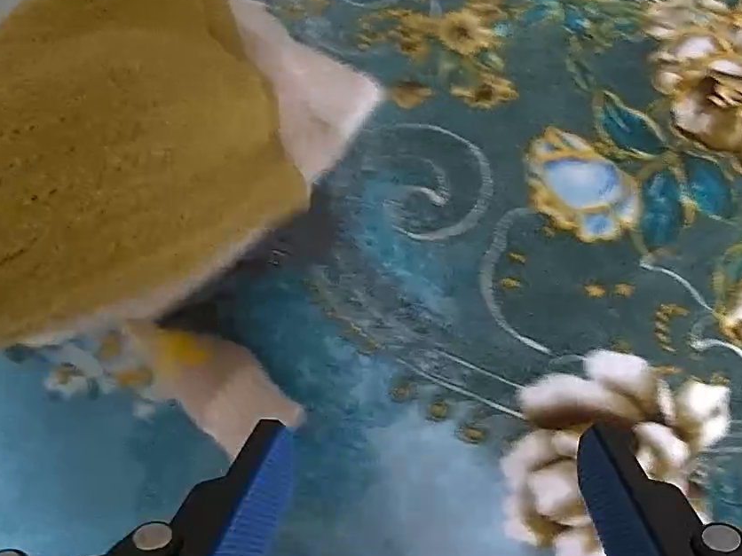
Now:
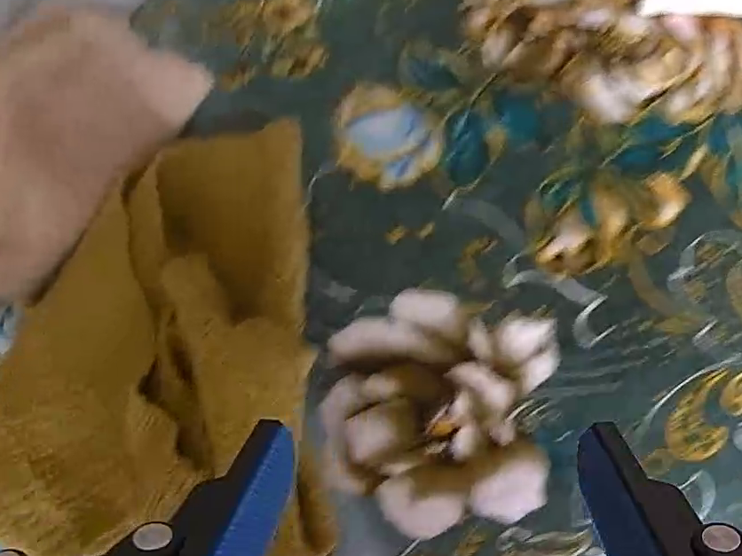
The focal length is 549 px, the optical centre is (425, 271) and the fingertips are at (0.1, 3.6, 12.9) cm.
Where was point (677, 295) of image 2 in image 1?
out of view
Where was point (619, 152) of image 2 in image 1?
out of view
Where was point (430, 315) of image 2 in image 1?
[623, 373]
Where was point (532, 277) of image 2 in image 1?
[716, 344]
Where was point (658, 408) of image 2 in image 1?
out of view
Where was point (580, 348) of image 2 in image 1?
out of view
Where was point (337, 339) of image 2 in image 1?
[530, 391]
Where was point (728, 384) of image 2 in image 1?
out of view
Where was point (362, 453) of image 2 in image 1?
[546, 505]
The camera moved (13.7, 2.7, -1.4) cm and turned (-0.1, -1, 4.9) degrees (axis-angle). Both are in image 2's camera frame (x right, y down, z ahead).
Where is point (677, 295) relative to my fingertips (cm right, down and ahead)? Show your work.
Match in image 1: out of view, so can't triangulate
Estimated depth ≈ 31.8 cm
Right of the camera ≈ 15.8 cm
Down from the camera ≈ 1.5 cm
Offset = (right, down, depth) - fingertips = (15.8, 1.5, 31.8) - (0.1, 3.6, 12.9) = (15.7, -2.1, 18.9) cm
Would closing now pinch that exact spot? no
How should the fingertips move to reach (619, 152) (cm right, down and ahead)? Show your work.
Match in image 1: out of view, so can't triangulate
Estimated depth ≈ 33.8 cm
Right of the camera ≈ 12.7 cm
Down from the camera ≈ -7.8 cm
Offset = (right, down, depth) - fingertips = (12.7, -7.8, 33.8) - (0.1, 3.6, 12.9) = (12.6, -11.4, 20.9) cm
Would closing now pinch that exact spot? no
